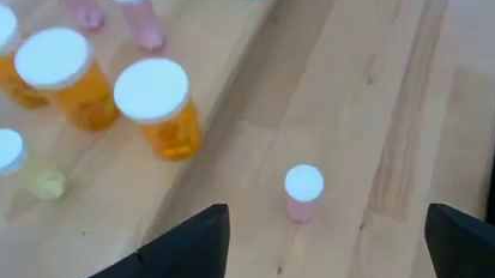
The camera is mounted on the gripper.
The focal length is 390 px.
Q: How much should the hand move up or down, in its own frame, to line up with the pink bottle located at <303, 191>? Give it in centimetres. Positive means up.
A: -5.5
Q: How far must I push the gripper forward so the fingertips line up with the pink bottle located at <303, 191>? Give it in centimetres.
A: 14.4
